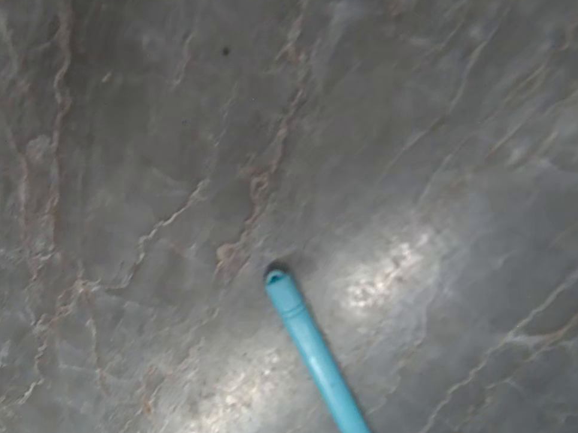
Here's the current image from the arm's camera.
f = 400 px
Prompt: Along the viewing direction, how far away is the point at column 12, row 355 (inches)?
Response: 5.4

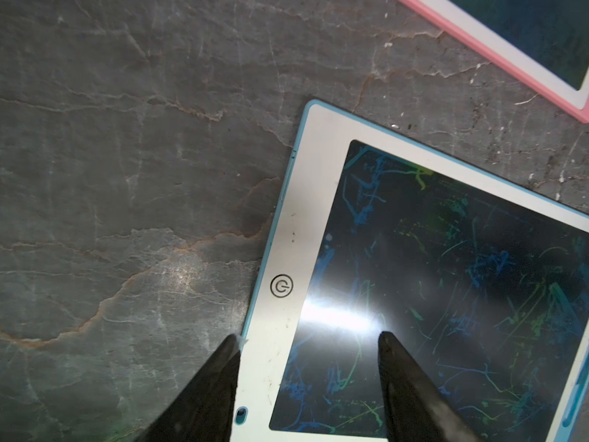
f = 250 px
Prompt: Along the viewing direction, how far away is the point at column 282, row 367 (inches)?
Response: 5.9

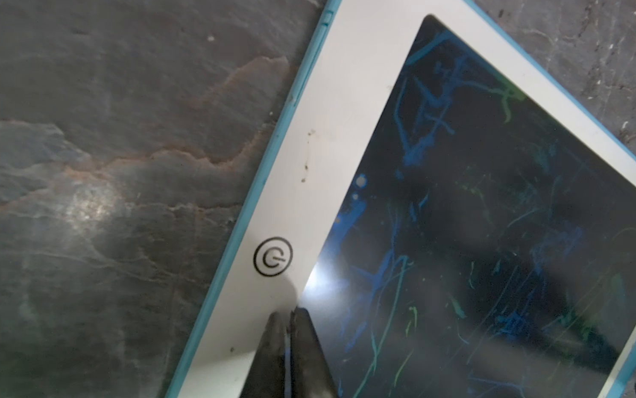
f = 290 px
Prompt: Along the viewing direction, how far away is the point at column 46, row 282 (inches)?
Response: 2.8

